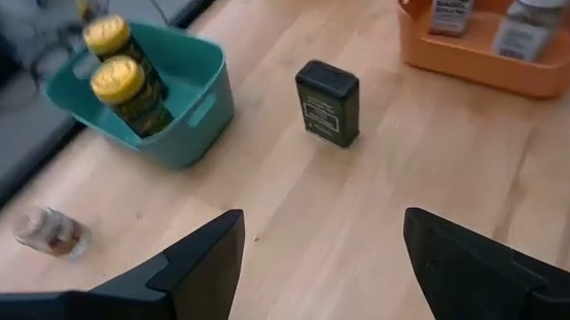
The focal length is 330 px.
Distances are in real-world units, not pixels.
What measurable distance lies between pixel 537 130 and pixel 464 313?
13.61 inches

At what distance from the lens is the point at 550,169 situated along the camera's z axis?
0.311m

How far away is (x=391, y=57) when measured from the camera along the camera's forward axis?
0.424 metres

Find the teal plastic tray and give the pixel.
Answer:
(188, 107)

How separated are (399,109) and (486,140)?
0.308 feet

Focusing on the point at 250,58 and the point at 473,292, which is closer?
the point at 473,292

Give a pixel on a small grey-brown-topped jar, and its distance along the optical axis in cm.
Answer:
[50,233], 32.4 cm

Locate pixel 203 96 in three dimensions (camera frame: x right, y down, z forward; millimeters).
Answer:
(-82, -64, 338)

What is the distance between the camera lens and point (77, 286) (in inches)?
13.19

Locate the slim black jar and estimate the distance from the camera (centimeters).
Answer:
(327, 103), 31.9 centimeters

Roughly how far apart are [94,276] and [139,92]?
194 millimetres

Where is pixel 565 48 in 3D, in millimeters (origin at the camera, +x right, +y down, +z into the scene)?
(317, -125, 372)

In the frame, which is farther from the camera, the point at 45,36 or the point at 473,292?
the point at 45,36

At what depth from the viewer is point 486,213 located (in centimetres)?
30.0

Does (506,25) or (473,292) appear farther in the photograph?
(506,25)

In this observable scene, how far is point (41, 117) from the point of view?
1834 millimetres

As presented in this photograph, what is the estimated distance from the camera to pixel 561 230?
0.281 metres

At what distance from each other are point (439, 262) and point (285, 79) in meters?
0.379

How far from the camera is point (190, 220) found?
1.154ft

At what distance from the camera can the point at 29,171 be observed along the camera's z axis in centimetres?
41.8
